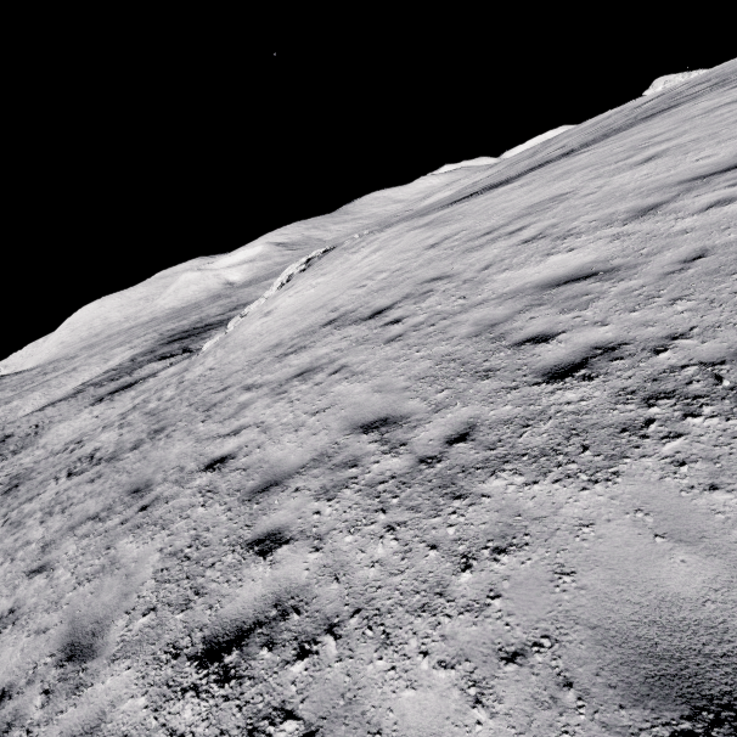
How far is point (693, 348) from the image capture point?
367 cm

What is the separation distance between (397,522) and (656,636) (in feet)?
6.30

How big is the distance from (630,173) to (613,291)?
258 inches

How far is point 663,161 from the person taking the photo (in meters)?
9.38

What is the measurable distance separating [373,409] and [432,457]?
1.72 meters

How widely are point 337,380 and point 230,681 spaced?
4.97 metres

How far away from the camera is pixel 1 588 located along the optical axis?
7124mm

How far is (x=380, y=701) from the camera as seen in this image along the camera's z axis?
2.28 m

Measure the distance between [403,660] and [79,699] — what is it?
3264 millimetres

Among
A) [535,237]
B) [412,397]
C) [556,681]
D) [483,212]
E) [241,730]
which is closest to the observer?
[556,681]

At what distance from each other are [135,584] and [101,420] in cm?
2578

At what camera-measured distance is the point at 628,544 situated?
7.78ft

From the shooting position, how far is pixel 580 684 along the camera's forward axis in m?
1.92

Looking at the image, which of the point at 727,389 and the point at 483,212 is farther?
the point at 483,212

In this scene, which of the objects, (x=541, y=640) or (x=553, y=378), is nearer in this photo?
(x=541, y=640)

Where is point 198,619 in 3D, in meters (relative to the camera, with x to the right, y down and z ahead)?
(-1.59, 2.35, 3.63)

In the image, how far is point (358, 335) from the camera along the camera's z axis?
30.6ft

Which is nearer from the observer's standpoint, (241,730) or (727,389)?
(241,730)

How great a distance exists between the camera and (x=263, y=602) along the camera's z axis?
11.2 ft

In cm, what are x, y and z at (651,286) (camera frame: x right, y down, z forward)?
(362, -105, 503)

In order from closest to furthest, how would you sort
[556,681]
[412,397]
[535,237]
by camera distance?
[556,681]
[412,397]
[535,237]

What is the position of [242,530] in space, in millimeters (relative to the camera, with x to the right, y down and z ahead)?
(-1491, 1916, 4585)

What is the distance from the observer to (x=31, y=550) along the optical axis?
8.19m
